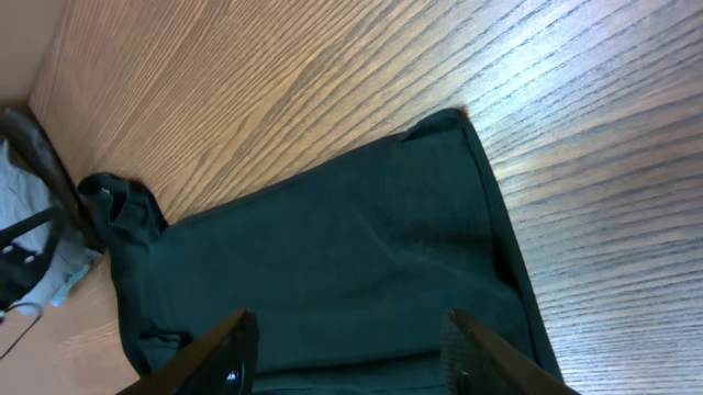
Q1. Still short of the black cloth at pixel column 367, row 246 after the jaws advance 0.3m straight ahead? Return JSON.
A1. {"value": false}

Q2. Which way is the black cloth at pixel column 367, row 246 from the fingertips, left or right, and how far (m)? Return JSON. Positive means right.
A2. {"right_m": 0.014}

